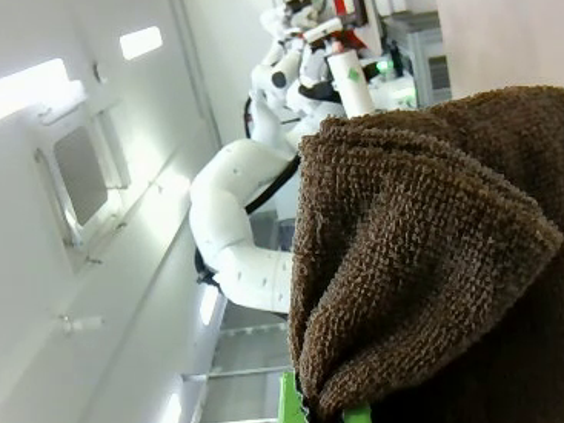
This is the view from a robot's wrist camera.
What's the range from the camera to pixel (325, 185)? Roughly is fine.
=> 0.13m.
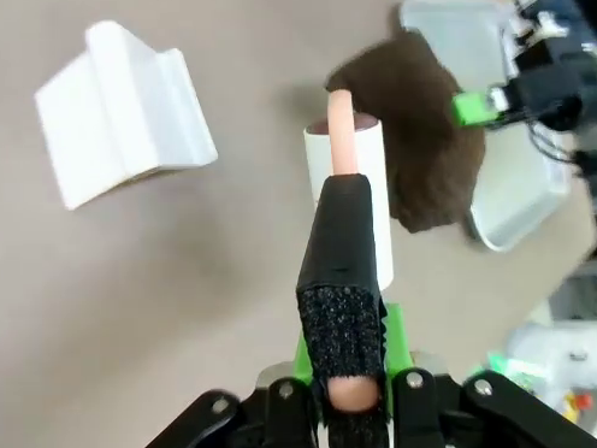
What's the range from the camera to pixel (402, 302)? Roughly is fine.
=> 0.49m.
